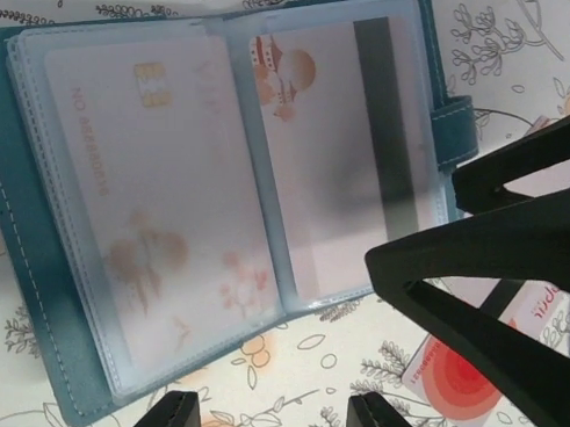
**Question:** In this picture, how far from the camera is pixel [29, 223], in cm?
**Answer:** 12.1 cm

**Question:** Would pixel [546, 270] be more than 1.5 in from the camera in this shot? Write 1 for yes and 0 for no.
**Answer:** 1

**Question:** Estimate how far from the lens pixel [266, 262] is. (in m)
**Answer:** 0.162 m

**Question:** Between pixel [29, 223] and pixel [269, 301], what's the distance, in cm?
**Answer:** 7.7 cm

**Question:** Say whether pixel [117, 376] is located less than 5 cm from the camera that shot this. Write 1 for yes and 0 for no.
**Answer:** 0

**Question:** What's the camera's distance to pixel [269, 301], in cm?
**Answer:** 16.4 cm

